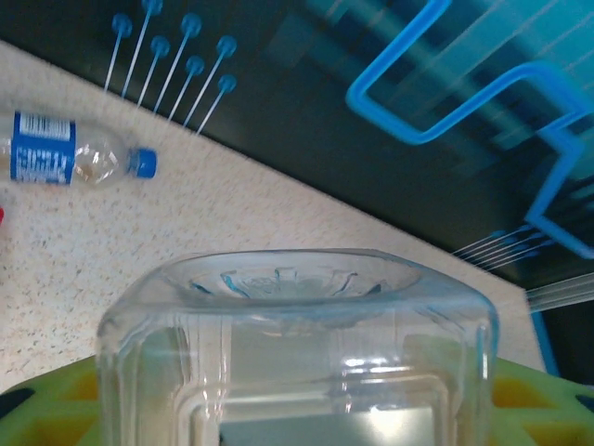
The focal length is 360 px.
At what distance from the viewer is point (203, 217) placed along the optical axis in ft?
1.325

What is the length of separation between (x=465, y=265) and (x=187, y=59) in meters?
0.580

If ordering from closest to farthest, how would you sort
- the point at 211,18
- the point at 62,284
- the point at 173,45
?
the point at 62,284 → the point at 211,18 → the point at 173,45

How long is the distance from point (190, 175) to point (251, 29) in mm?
169

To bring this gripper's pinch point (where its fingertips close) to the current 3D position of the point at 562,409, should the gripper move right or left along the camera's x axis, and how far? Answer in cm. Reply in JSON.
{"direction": "right", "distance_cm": 4.2}

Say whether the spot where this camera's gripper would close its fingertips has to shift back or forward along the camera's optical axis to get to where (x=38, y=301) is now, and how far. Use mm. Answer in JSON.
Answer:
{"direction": "forward", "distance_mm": 193}

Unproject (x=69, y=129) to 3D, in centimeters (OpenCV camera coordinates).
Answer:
(-18.9, -7.7, 29.7)

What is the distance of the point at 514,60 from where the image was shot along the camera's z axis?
350mm

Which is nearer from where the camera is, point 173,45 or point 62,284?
point 62,284

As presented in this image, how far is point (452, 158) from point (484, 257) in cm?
30.2

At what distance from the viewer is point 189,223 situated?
1.282ft

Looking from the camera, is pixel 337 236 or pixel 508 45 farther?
pixel 337 236

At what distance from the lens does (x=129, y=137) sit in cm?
39.2

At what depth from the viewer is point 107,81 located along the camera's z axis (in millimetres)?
394

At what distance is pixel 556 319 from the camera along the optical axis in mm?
752

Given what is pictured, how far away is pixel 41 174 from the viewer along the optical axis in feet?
0.960

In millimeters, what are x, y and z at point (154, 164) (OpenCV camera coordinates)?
(-139, -56, 350)

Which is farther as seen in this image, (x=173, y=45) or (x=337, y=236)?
(x=337, y=236)

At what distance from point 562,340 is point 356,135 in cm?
65.2

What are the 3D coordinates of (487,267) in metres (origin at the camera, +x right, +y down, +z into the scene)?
(0.375, 0.088, 0.706)

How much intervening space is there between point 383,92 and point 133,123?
0.279 metres

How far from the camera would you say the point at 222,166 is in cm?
44.8

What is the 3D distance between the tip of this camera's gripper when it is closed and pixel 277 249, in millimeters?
346

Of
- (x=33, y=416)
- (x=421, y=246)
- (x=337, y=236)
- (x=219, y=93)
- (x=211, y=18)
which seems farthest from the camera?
(x=421, y=246)

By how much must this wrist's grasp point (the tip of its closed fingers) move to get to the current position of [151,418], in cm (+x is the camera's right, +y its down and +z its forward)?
(-2.4, -0.4, -3.7)

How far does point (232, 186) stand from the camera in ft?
1.456

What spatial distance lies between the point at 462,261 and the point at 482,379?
2.187 ft
